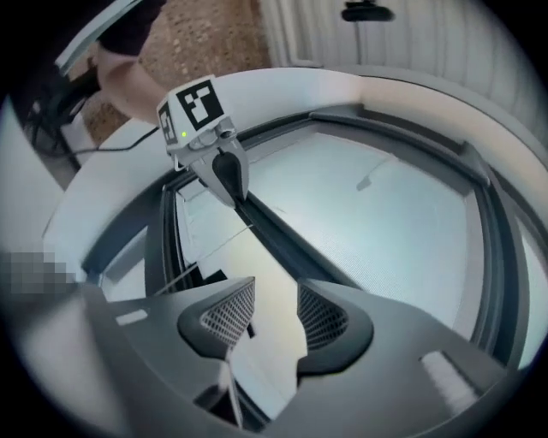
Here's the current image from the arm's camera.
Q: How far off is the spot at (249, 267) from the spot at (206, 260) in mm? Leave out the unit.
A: 100
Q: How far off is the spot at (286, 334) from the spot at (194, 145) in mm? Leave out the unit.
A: 291
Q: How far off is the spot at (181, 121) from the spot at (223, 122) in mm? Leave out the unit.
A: 57
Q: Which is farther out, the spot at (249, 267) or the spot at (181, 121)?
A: spot at (249, 267)
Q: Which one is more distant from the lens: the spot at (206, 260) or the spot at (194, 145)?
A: spot at (206, 260)
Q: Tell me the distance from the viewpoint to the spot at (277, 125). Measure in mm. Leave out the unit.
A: 517
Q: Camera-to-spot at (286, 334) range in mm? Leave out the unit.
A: 147
